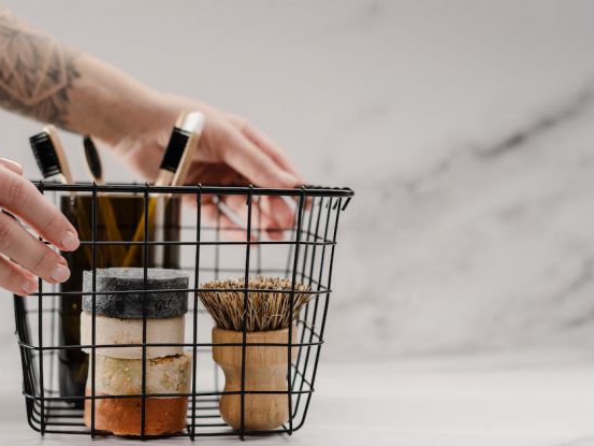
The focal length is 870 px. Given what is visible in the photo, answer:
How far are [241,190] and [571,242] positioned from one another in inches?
25.6

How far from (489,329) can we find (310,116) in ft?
1.15

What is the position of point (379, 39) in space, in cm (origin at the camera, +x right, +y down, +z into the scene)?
(10, -23, 111)

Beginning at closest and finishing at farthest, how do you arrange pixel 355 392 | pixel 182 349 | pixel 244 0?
pixel 182 349 < pixel 355 392 < pixel 244 0

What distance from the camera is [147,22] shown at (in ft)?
3.51

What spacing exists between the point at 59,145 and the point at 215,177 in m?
0.24

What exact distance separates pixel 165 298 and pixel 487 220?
23.5 inches

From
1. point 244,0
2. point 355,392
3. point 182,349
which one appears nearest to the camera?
point 182,349

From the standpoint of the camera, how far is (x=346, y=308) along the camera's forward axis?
3.65 feet

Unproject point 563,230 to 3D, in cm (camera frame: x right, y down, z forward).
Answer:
(34, 1, 113)

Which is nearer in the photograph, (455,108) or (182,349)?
(182,349)

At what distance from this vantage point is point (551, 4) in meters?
1.13

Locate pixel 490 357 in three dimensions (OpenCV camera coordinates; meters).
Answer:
(0.23, 0.16, 1.06)

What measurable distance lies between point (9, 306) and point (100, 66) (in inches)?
13.2

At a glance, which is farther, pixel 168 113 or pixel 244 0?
pixel 244 0

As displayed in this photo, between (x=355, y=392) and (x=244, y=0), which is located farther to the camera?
(x=244, y=0)

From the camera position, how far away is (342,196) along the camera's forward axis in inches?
26.6

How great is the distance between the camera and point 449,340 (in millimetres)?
1096

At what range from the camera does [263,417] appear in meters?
0.68

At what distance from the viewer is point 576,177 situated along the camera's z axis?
1.14 meters

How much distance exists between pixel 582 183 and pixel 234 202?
18.5 inches

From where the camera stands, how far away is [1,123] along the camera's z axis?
3.50ft

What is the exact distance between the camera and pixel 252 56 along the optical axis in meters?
1.09
